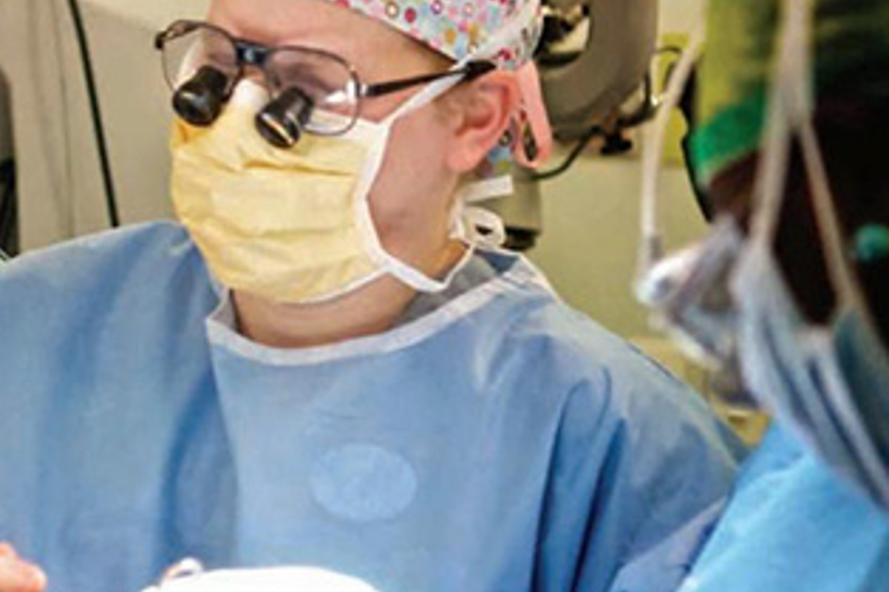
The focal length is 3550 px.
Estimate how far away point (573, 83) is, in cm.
249.4
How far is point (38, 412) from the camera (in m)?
2.477
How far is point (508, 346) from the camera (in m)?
2.433
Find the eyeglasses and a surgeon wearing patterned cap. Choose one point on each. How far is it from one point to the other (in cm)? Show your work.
Eyeglasses: pixel (284, 80), depth ≈ 239.5 cm
Surgeon wearing patterned cap: pixel (310, 315), depth ≈ 244.3 cm
Offset across the image ≈ 16.2 cm
Depth offset = 244.3 − 239.5 = 4.8 cm
Distance = √(offset across the image² + depth offset²) = √(16.2² + 4.8²) = 16.9 cm
